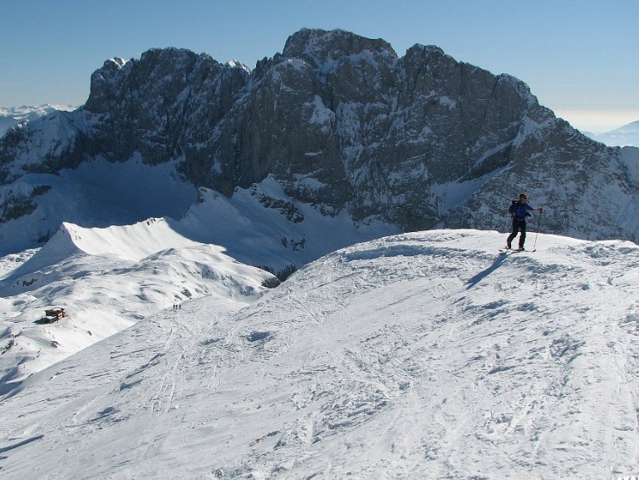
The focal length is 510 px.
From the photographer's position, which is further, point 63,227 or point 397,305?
point 63,227

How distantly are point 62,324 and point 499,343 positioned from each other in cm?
3435

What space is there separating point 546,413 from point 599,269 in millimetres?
7285

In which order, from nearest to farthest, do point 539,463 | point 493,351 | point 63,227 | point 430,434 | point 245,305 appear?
point 539,463
point 430,434
point 493,351
point 245,305
point 63,227

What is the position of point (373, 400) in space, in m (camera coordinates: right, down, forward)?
(0.99, 2.95, 9.30)

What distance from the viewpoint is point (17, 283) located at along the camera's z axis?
6572 centimetres

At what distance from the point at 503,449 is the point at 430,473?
1.05 meters

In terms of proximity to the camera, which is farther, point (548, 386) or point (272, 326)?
point (272, 326)

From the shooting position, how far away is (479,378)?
8884 millimetres

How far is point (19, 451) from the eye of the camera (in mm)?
12837

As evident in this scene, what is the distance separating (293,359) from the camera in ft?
41.2

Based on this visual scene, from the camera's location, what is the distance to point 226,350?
48.4 feet

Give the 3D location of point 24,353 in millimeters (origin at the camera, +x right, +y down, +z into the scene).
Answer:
(-17415, 6692, 30122)

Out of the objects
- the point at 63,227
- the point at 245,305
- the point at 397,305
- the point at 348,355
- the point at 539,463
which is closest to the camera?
the point at 539,463

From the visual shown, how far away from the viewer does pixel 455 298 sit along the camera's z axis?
13617mm

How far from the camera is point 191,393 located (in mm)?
12310

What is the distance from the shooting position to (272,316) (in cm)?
1685

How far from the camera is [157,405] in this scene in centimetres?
1227

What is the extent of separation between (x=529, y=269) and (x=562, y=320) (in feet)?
13.1

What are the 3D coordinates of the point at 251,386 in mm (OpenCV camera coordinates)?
(-1556, 3352, 11616)

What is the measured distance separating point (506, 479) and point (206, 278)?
188ft

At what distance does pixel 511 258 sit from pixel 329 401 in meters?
8.57
